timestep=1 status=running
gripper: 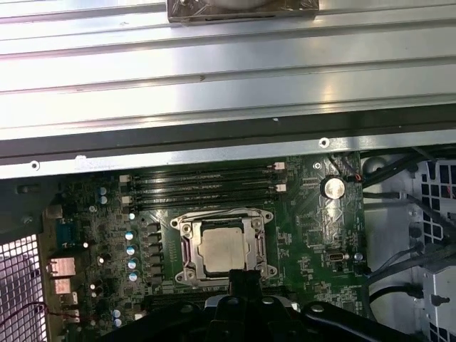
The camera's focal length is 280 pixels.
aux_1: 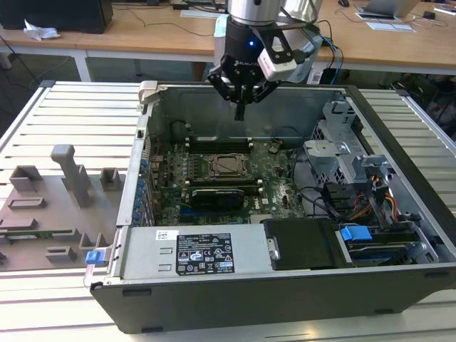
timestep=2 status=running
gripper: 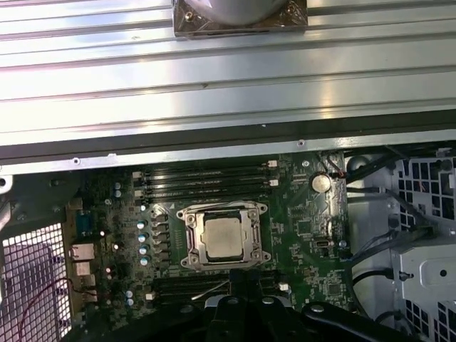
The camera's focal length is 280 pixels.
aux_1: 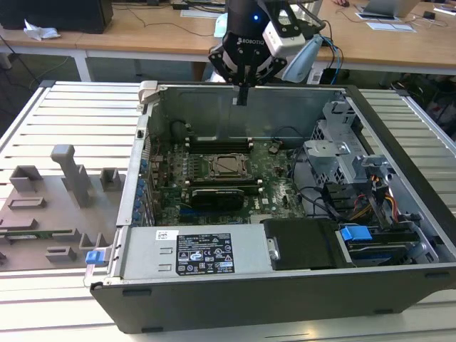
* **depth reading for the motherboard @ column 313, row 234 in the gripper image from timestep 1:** 283 mm
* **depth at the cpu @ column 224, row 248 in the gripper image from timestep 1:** 276 mm
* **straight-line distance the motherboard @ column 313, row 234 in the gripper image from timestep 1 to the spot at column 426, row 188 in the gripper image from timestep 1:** 121 mm
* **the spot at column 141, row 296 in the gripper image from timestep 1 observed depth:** 286 mm
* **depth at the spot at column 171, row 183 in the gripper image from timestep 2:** 320 mm
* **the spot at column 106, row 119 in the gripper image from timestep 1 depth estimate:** 309 mm
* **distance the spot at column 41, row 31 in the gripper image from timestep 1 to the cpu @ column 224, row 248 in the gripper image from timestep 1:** 302 mm
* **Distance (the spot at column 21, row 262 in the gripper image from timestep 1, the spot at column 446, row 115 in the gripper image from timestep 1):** 305 mm
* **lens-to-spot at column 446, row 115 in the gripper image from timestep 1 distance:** 131 mm
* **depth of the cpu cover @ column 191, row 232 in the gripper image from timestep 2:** 318 mm
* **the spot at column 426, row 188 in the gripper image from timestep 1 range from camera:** 278 mm
